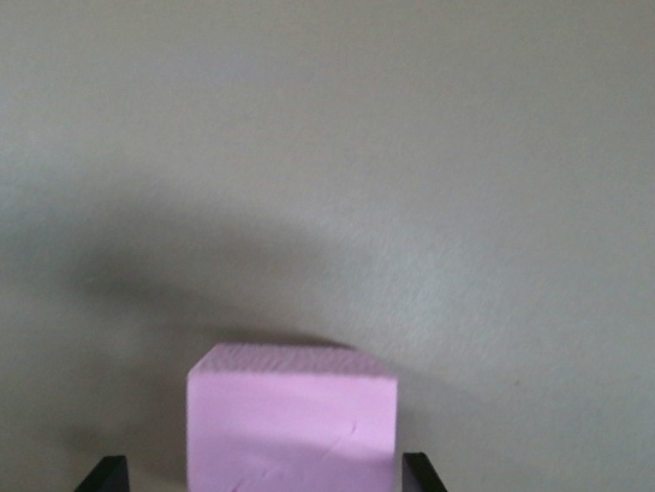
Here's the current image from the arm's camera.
In end-effector terms, how much left/right and up/down until the tool tip points at the pink block in centimetres?

Right: 0.9 cm, then up: 2.5 cm

Work out how far the pink block is from the camera's viewpoint. I need it in centimetres.

Approx. 13.3 cm

